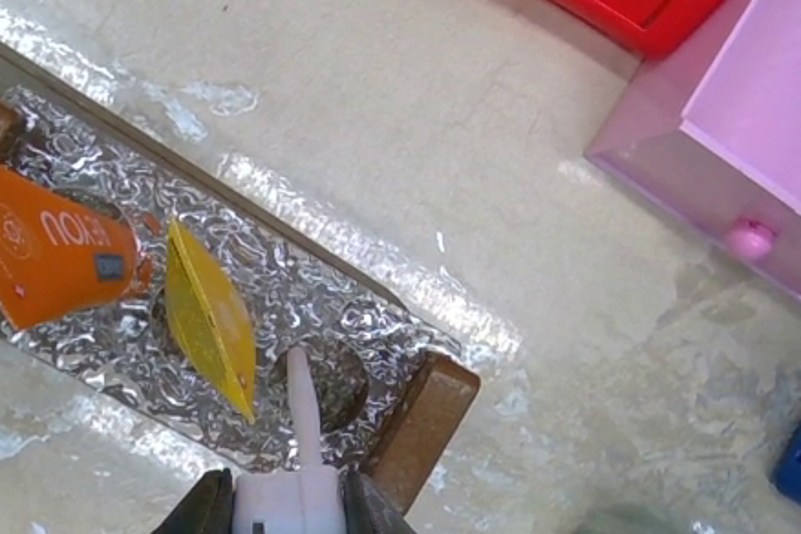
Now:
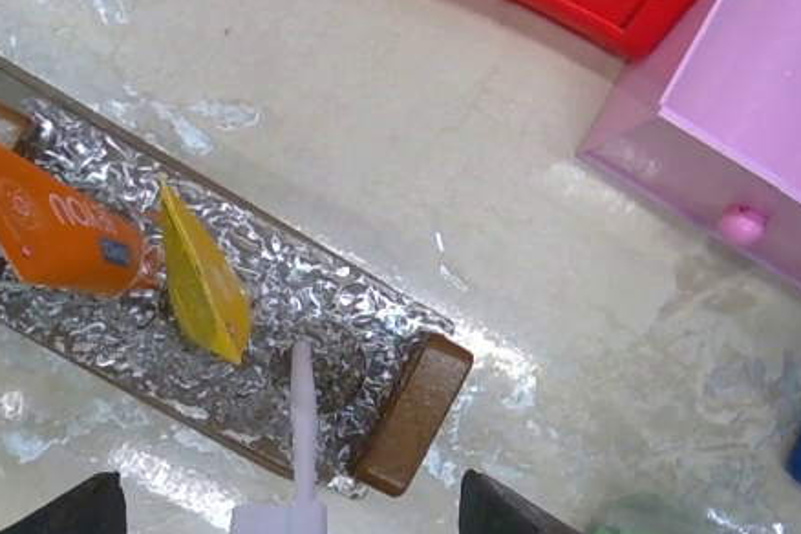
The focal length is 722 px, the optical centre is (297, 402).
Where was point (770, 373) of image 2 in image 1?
[762, 385]
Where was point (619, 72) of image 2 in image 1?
[634, 70]
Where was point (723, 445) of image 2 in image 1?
[711, 455]
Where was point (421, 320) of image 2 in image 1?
[427, 341]
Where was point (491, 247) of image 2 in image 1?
[492, 249]
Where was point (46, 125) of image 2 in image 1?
[32, 118]
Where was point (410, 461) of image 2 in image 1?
[412, 486]
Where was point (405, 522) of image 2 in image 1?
hidden
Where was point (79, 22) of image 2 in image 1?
out of view
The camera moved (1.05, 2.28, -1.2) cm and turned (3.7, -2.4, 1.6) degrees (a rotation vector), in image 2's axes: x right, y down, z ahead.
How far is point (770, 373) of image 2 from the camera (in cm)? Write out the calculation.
Same point in image 1: (762, 385)
Lens distortion: small
Corrected for the turn = (762, 385) rotated by (-3.7, 2.4, -1.6) degrees = (806, 418)
Parallax in y = 418 - 373 = 45 px
Pixels from centre = 418 - 402 = 16 px
Depth = (focal length * move down - pixels from centre * move ahead) / parallax = (722 * 2.28 - 16 * (-1.2)) / 45 = (1646.16 - (-19.2)) / 45 = 1665.36 / 45 = 37.0 cm
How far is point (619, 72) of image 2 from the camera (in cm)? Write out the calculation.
Same point in image 1: (634, 70)
Lens distortion: small
Corrected for the turn = (634, 70) rotated by (-3.7, 2.4, -1.6) degrees = (653, 109)
Parallax in y = 109 - 72 = 37 px
Pixels from centre = 109 - 402 = -293 px
Depth = (focal length * move down - pixels from centre * move ahead) / parallax = (722 * 2.28 - (-293) * (-1.2)) / 37 = (1646.16 - 351.6) / 37 = 1294.56 / 37 = 35.0 cm
